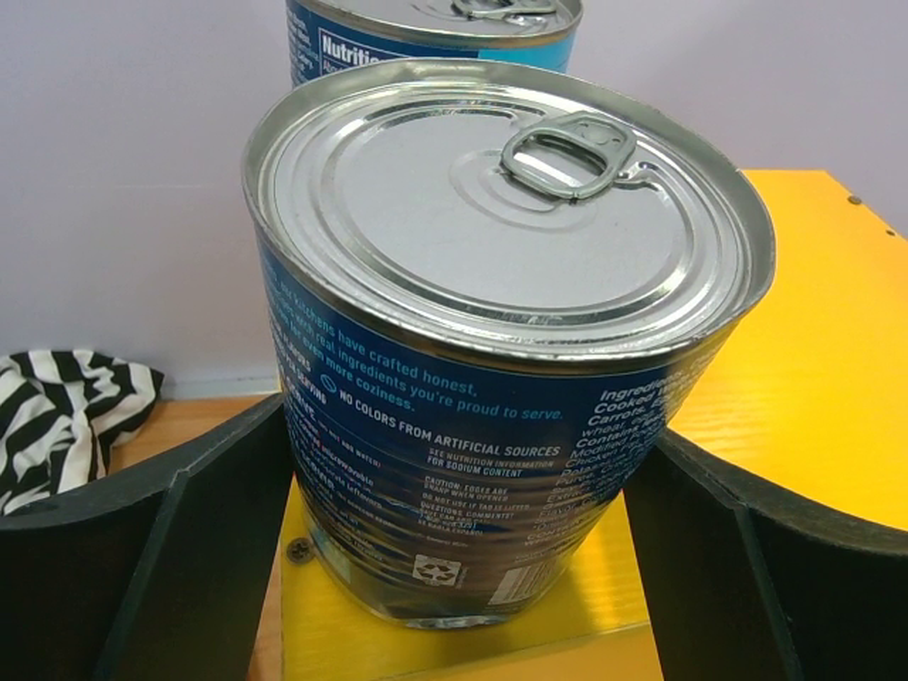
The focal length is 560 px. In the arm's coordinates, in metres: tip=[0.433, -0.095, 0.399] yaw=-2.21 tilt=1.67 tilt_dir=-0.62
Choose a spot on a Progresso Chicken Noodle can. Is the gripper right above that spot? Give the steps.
Progresso Chicken Noodle can: pixel (512, 261)
Where the gripper would land: (460, 414)
Error right in the picture ~ -0.001 m
Error up in the picture ~ -0.033 m (measured parallel to the ground, though from here the point appears above the landing spot)
Picture right, in the arm's axes = (cos(yaw), sin(yaw)) = (cos(-2.21), sin(-2.21)) = (-0.597, -0.803)
Picture up, in the arm's axes = (-sin(yaw), cos(yaw)) = (0.803, -0.597)
Move = error right * picture right + error up * picture up = -0.001 * (-0.597, -0.803) + (-0.033) * (0.803, -0.597) = (-0.026, 0.021) m
New position = tip + move = (0.433, -0.095) + (-0.026, 0.021) = (0.407, -0.074) m
Length of the move = sqrt((-0.026)**2 + 0.021**2) = 0.033 m
Lined up (within 0.02 m)? 0.033 >= 0.02, so no
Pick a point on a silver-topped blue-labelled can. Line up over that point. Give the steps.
Silver-topped blue-labelled can: pixel (335, 34)
Where the gripper would land: (460, 414)
Error right in the picture ~ -0.042 m
Error up in the picture ~ 0.055 m
Picture right, in the arm's axes = (cos(yaw), sin(yaw)) = (cos(-2.21), sin(-2.21)) = (-0.597, -0.803)
Picture up, in the arm's axes = (-sin(yaw), cos(yaw)) = (0.803, -0.597)
Move = error right * picture right + error up * picture up = -0.042 * (-0.597, -0.803) + 0.055 * (0.803, -0.597) = (0.069, 0.001) m
New position = tip + move = (0.433, -0.095) + (0.069, 0.001) = (0.502, -0.094) m
Length of the move = sqrt(0.069**2 + 0.001**2) = 0.069 m
Already lined up (within 0.02 m)? 0.069 >= 0.02, so no
